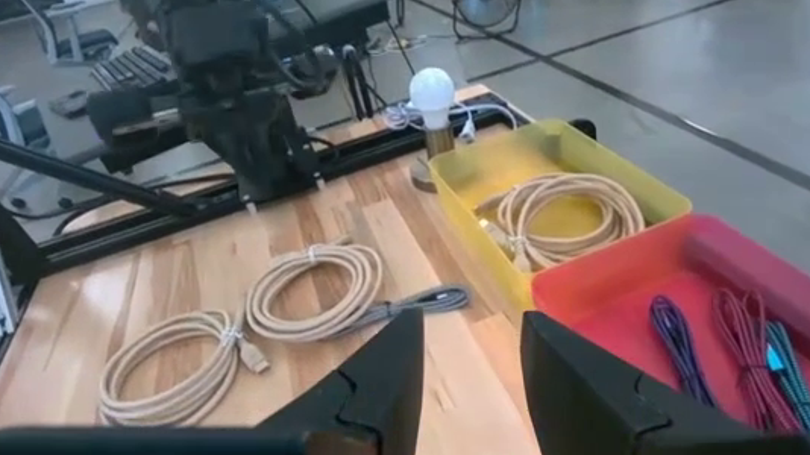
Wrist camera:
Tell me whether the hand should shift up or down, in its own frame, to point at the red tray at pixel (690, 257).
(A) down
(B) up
A
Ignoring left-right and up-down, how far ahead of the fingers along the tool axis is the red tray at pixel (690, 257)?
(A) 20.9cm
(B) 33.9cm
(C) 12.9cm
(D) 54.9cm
B
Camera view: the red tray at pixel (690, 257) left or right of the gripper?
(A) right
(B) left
A
